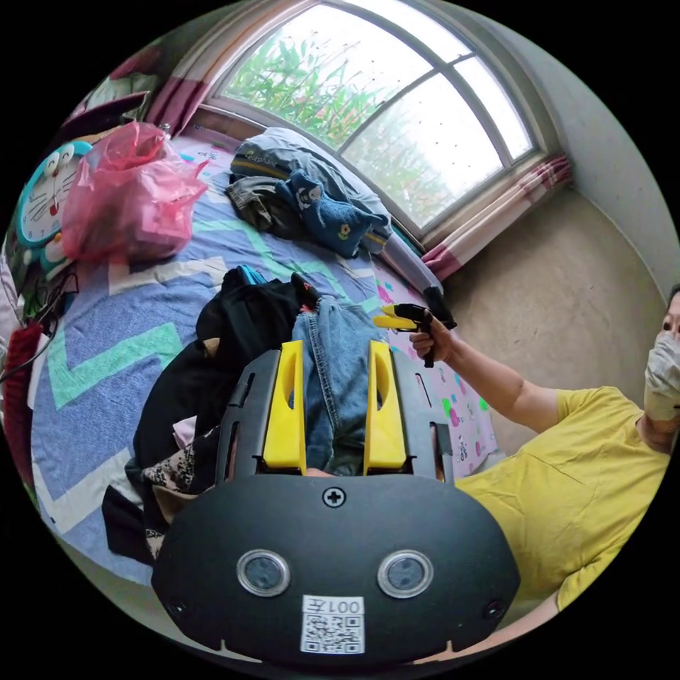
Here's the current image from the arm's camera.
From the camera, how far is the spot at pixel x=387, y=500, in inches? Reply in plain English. The distance between the lens and the spot at pixel x=387, y=500 is 1.8 inches.
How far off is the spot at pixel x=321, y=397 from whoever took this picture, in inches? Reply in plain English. Seen from the camera, the spot at pixel x=321, y=397 lies at a depth of 10.9 inches.
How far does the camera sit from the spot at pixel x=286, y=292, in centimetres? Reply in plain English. The distance between the lens and the spot at pixel x=286, y=292 is 35.6 centimetres.
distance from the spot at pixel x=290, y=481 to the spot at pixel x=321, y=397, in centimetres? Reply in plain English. Measured point to point, the spot at pixel x=290, y=481 and the spot at pixel x=321, y=397 are 22.9 centimetres apart.
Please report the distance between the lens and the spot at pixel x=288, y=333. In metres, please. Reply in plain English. The range from the camera to the spot at pixel x=288, y=333 is 0.325 metres.
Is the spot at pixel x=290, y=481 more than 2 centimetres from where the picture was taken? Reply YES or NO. YES.
